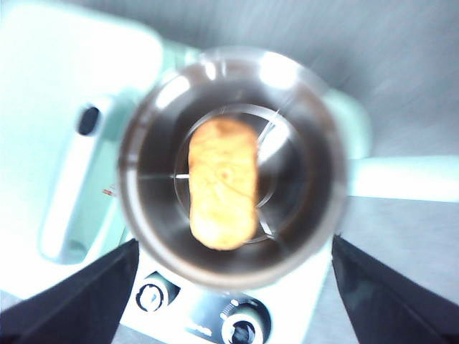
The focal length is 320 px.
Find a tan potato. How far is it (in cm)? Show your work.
Pixel: (222, 155)
Edge pixels: (222, 117), (225, 249)
Size in pixels = √((225 - 222)² + (249 - 117)²) = 132 px
Actual size ≈ 9.1 cm
Distance = focal length · actual size / size in pixels = 320 · 9.1 / 132 = 22.1 cm
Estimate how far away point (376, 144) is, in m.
0.33
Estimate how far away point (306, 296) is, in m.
0.28
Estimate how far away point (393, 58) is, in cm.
32.7
